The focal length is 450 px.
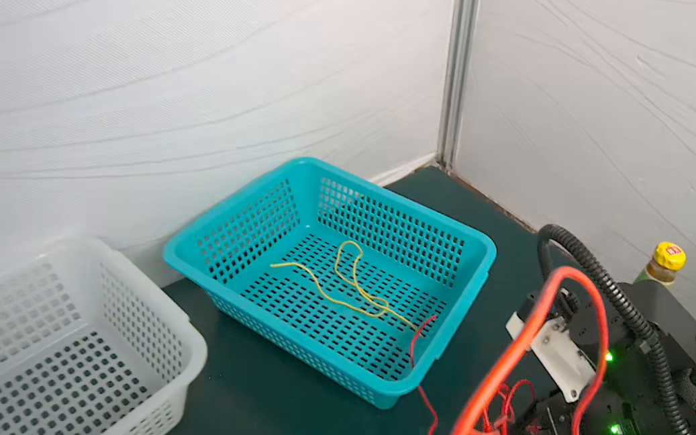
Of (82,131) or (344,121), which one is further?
(344,121)

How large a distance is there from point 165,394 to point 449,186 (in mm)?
578

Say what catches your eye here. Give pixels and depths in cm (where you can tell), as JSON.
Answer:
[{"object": "thicker red cable", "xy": [509, 359]}, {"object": "teal basket", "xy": [231, 208], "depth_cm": 65.3}]

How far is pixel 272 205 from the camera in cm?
71.0

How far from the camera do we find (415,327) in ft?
2.009

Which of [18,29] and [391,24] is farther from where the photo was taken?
[391,24]

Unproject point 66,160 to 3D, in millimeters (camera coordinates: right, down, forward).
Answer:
(-293, -58, 563)

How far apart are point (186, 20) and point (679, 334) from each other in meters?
0.554

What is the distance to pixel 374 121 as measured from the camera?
796mm

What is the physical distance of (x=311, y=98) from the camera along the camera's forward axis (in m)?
0.698

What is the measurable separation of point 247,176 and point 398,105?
11.42 inches

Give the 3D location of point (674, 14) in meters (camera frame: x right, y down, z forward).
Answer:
(0.416, -0.244, 0.501)

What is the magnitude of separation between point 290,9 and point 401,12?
192mm

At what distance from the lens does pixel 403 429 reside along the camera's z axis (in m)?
0.516

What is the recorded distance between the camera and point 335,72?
69.8cm

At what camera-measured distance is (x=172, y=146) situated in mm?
620

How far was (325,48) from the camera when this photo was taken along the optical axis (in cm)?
66.6

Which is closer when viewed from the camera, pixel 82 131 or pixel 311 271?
pixel 82 131
